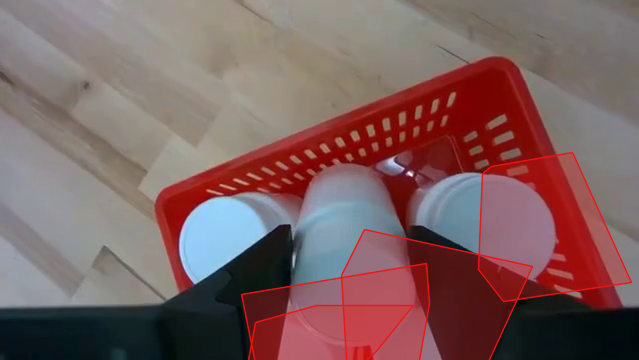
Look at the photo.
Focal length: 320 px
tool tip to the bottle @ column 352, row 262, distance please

2.4 centimetres

